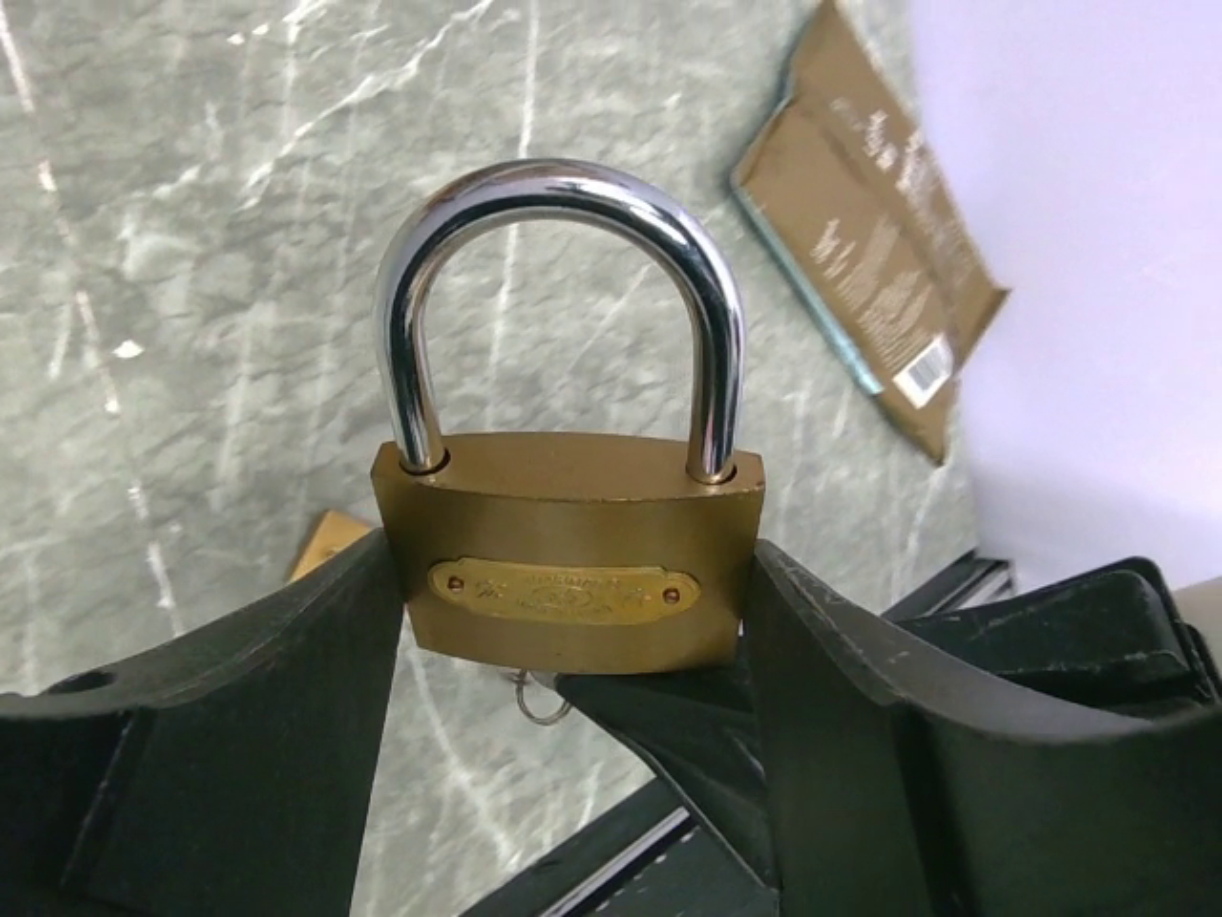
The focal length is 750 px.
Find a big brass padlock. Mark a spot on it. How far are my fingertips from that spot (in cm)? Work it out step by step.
Where the fingertips would meet: at (578, 552), depth ~ 14.9 cm
Big brass padlock: at (558, 553), depth ~ 12.8 cm
Ahead = object depth - fingertip depth = 12.8 - 14.9 = -2.1 cm
Right of the fingertips ~ -0.3 cm
Down from the fingertips ~ -0.2 cm
Distance = sqrt(ahead**2 + right**2 + down**2) = sqrt((-2.1)**2 + (-0.3)**2 + (-0.2)**2) = 2.1 cm
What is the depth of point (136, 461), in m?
0.247
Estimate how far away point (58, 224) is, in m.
0.234
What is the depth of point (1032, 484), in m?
0.650
